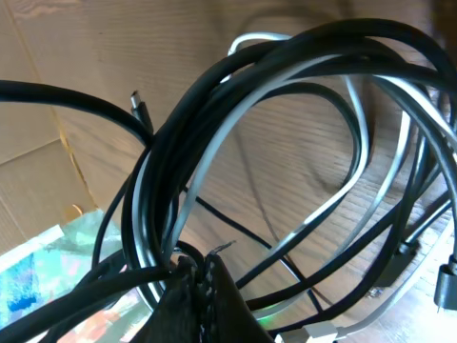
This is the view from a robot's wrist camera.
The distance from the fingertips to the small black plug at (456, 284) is 11.4 cm.
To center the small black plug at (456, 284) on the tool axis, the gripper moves 10.9 cm to the right and 2.5 cm down.
